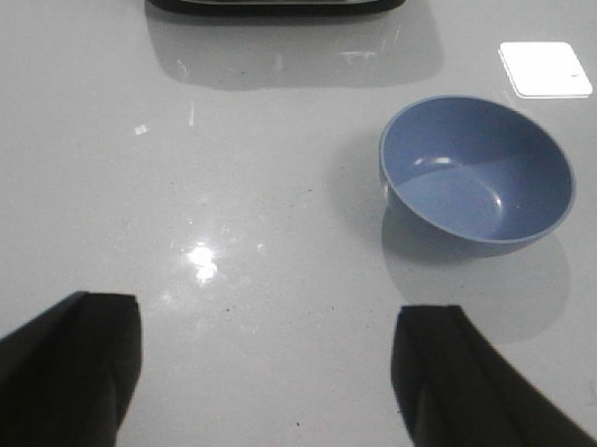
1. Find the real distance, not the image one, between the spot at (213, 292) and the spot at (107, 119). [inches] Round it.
8 in.
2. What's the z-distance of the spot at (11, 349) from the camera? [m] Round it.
0.09 m.
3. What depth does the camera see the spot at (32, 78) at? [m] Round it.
0.48 m.
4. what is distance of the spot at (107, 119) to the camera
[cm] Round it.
46 cm.
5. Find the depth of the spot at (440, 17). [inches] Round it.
23 in.
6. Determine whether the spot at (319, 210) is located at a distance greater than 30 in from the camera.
No.
